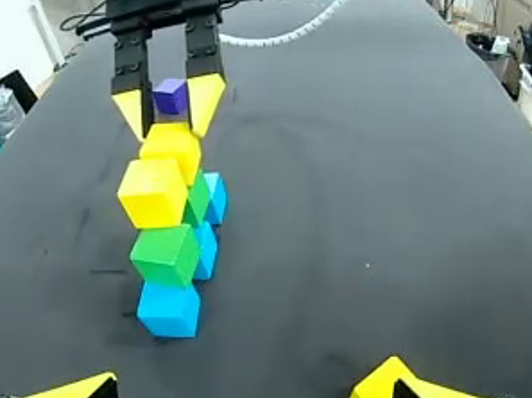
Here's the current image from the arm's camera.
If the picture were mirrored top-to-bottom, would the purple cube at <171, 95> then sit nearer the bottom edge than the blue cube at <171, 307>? Yes
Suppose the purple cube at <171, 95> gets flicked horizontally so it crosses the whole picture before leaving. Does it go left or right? Right
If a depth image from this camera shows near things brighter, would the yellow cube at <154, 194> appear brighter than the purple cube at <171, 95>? Yes
